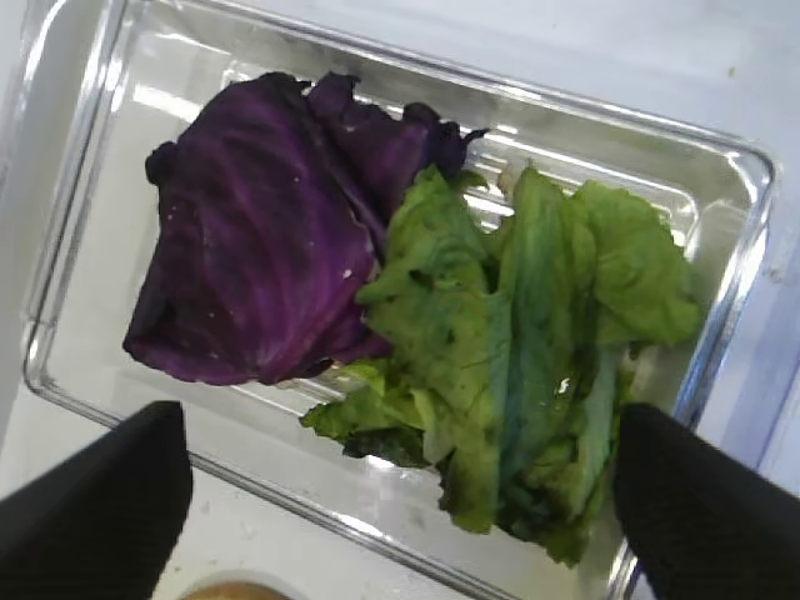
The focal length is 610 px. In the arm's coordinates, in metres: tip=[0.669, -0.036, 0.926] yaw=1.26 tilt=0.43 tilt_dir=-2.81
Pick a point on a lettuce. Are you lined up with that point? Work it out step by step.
Lettuce: pixel (525, 339)
Going straight down, the gripper lands at: (452, 391)
Offset right in the picture ≈ 0.019 m
Offset up in the picture ≈ 0.015 m
Picture right, in the arm's axes = (cos(yaw), sin(yaw)) = (cos(1.26), sin(1.26)) = (0.306, 0.952)
Picture up, in the arm's axes = (-sin(yaw), cos(yaw)) = (-0.952, 0.306)
Move = offset right × picture right + offset up × picture up = 0.019 × (0.306, 0.952) + 0.015 × (-0.952, 0.306) = (-0.008, 0.023) m
Target = tip + move = (0.669, -0.036) + (-0.008, 0.023) = (0.661, -0.013) m
Length of the move = √((-0.008)² + 0.023²) = 0.024 m
Lined up (within 0.02 m)? 0.024 ≥ 0.02, so no
